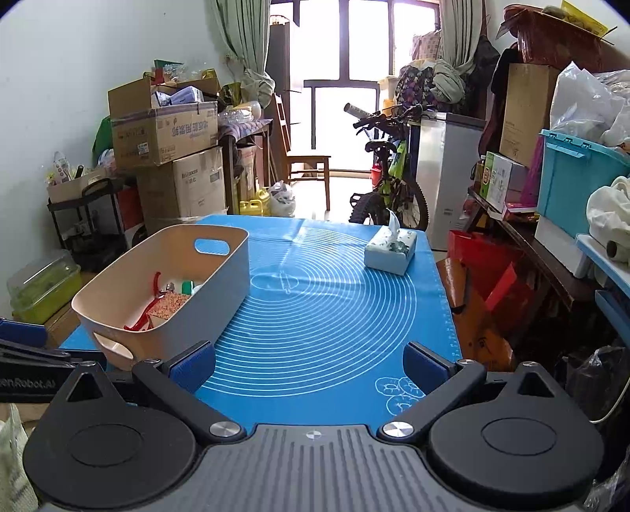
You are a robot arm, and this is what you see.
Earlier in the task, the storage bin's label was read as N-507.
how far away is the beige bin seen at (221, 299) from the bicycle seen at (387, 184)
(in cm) That's roughly 99.8 cm.
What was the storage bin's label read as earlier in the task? The storage bin's label was read as N-507.
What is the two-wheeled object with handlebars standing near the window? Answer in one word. Bicycle
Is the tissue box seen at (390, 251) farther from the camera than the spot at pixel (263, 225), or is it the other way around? The spot at pixel (263, 225) is the farther one.
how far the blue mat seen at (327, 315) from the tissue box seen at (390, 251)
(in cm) Roughly 19.9 cm.
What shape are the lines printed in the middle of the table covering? They are concentric circles.
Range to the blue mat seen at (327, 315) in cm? The blue mat seen at (327, 315) sits about 49.5 cm away.
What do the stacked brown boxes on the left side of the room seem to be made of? They seem to be made of cardboard.
